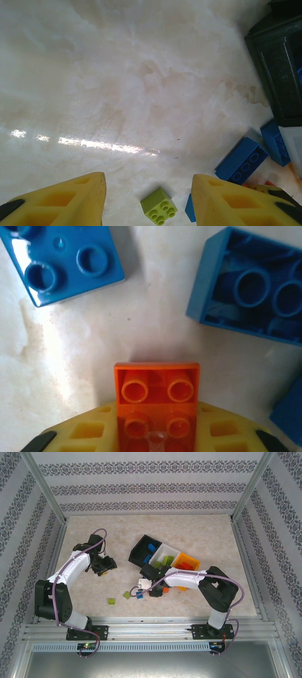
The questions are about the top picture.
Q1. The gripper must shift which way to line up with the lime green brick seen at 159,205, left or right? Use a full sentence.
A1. The lime green brick seen at 159,205 lies to the gripper's right.

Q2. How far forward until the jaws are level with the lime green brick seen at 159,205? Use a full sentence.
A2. The remaining forward travel before the fingers are even with the lime green brick seen at 159,205 is 7.6 cm.

